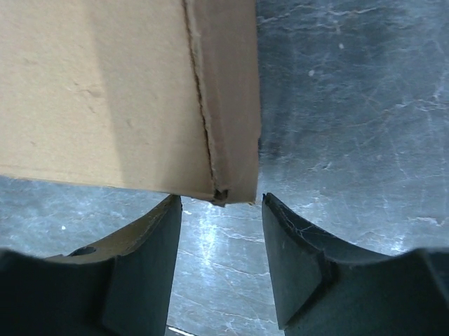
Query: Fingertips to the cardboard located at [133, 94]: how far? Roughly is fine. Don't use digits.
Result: seven centimetres
